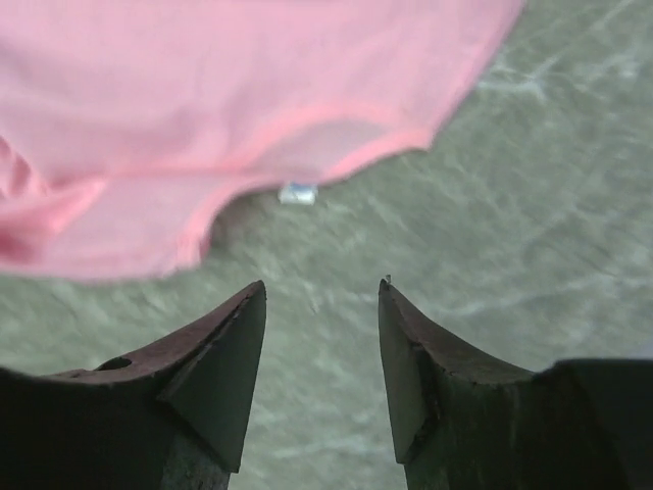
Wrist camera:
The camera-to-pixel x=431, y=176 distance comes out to 29.4 cm.
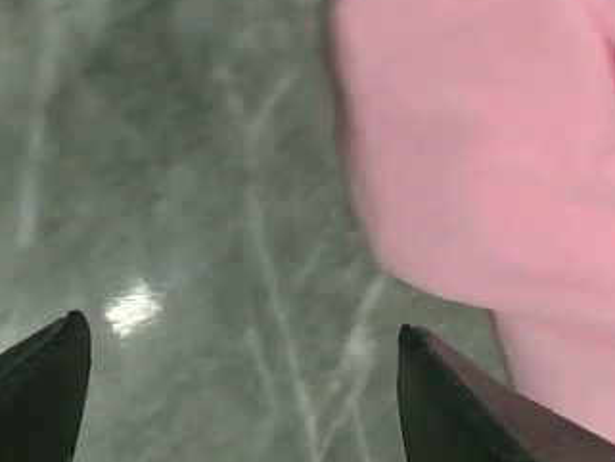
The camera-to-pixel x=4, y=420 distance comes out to 10.1 cm.
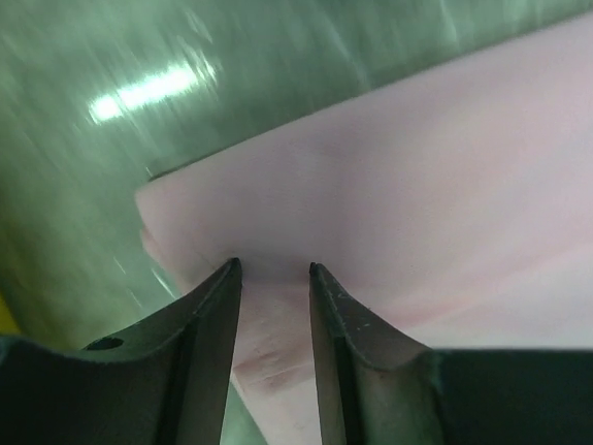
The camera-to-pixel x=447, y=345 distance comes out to 17.6 cm.
